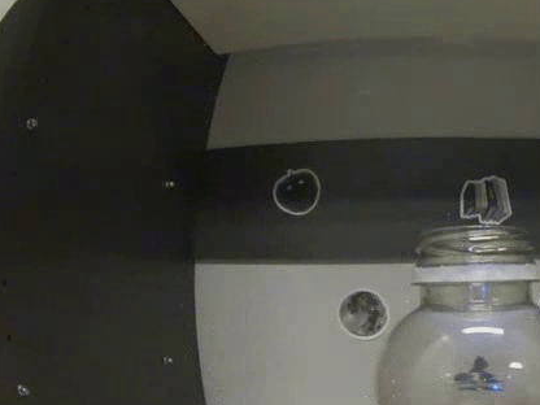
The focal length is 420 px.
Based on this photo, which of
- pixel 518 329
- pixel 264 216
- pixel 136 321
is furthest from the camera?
pixel 264 216

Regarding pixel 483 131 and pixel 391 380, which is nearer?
pixel 391 380

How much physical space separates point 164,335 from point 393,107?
284mm

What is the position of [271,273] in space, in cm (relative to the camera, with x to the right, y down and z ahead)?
(0.0, 6.6, 35.3)

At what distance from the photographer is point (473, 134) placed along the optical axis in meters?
0.31

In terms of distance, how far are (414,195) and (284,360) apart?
19.2 cm

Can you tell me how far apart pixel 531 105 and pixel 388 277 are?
20.6 centimetres

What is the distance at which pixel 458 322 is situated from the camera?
0.09 metres

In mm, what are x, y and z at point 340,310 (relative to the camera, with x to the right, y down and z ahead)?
(54, 99, 328)

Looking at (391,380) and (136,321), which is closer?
(391,380)

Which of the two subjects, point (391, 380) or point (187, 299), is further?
point (187, 299)

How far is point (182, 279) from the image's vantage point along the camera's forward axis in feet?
1.19

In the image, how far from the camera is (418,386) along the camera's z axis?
8.9 cm

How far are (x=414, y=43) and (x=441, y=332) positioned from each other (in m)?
0.33

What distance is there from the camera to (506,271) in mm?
90

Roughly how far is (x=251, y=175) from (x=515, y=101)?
24.0 cm

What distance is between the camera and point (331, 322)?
0.33 metres

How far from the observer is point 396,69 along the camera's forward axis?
13.61 inches

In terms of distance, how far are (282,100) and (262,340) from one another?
0.776ft

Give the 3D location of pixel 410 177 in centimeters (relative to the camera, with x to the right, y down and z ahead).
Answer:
(11.2, -2.4, 32.3)

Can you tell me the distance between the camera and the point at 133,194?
304 millimetres

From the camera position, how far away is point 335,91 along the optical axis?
36.2cm

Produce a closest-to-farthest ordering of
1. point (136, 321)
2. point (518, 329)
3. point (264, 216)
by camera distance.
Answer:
1. point (518, 329)
2. point (136, 321)
3. point (264, 216)
